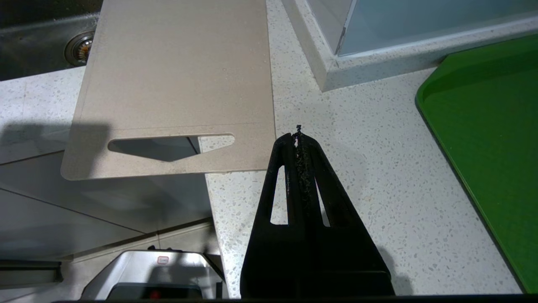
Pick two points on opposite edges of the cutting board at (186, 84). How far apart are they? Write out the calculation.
True size ≈ 24.9 cm
Edges: (80, 90), (270, 80)
Size in the image = √((270 - 80)² + (90 - 80)²) = 190 px
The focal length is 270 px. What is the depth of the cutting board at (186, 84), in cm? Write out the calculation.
Distance = focal length × true size / size in the image = 270 × 24.9 / 190 = 35.4 cm
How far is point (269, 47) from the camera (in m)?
0.38
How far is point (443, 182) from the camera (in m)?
0.31
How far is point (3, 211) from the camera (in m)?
0.51
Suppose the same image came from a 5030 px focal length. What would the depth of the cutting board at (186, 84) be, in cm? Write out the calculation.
Distance = focal length × true size / size in the image = 5030 × 24.9 / 190 = 659.2 cm
